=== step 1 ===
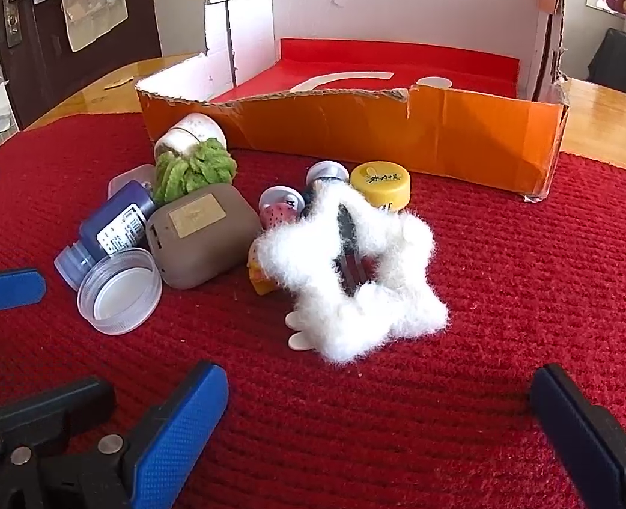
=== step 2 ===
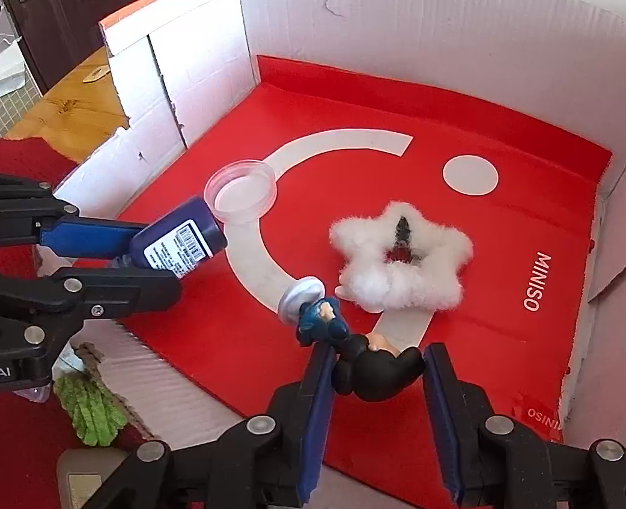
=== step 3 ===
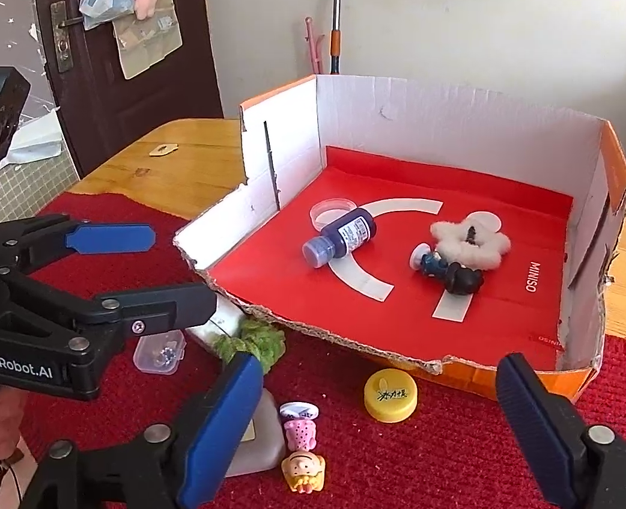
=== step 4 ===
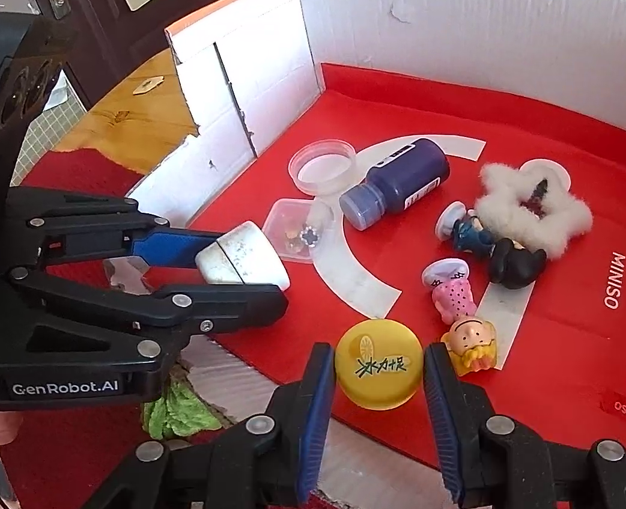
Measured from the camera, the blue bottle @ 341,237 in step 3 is 27 cm away.
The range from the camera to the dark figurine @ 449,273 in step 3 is 23 cm.
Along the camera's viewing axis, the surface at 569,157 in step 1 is 19 cm out.
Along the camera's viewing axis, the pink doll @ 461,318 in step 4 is 13 cm out.
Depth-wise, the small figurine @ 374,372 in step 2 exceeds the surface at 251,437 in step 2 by 3 cm.
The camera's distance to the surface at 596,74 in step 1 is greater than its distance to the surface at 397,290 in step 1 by 74 cm.
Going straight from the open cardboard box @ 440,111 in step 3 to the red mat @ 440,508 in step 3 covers 30 cm.
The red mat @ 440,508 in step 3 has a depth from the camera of 14 cm.
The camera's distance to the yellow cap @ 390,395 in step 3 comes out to 18 cm.
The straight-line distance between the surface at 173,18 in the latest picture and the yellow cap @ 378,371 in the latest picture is 158 cm.
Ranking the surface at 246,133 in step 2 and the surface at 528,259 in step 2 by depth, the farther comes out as the surface at 246,133 in step 2.
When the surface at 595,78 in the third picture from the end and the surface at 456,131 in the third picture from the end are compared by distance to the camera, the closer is the surface at 595,78 in the third picture from the end.
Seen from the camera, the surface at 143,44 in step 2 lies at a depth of 18 cm.
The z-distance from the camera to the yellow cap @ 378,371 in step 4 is 11 cm.
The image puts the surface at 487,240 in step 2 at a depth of 17 cm.
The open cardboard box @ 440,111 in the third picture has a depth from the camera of 30 cm.
